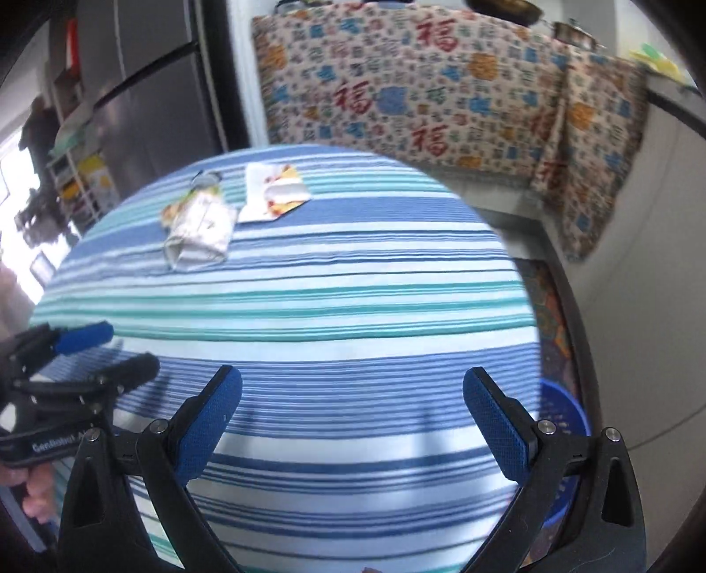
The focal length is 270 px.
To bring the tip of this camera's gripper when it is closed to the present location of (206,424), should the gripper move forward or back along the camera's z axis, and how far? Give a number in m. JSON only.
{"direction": "back", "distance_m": 0.053}

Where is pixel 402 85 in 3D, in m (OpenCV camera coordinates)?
(0.150, -0.597, 0.615)

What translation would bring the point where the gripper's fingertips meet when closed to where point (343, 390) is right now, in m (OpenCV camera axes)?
(-0.006, 0.026, 0.032)

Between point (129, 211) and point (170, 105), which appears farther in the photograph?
point (170, 105)

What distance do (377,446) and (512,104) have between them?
0.905 metres

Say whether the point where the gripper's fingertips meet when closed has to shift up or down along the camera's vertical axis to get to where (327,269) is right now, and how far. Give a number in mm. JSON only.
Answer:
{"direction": "up", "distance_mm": 55}

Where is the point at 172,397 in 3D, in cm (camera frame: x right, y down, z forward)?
(-12.7, 7.7, 15.2)

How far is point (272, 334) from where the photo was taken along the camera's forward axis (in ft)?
0.620

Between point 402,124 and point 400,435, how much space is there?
0.843 meters

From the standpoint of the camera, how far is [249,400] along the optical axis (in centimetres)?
15.6

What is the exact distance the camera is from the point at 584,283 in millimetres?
570

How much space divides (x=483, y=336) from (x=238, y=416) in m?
0.180

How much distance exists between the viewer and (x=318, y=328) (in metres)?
0.193

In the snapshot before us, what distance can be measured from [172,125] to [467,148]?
1096 mm

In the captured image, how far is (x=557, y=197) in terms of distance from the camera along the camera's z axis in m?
0.651

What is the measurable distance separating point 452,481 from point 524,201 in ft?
3.356

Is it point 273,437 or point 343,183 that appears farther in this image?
point 343,183

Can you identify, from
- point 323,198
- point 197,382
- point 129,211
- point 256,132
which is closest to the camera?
point 197,382

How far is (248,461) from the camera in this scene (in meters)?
0.129

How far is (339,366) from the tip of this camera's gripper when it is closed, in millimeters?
46

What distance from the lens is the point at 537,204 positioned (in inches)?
28.56

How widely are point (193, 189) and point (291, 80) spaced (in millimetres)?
619

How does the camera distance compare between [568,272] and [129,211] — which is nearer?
[129,211]

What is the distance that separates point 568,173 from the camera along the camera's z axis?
1.818 feet

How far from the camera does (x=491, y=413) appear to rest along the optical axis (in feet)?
0.264

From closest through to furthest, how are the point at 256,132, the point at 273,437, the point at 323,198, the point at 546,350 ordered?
the point at 273,437
the point at 323,198
the point at 546,350
the point at 256,132

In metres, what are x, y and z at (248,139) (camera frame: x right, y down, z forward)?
(-0.352, -0.517, 0.781)
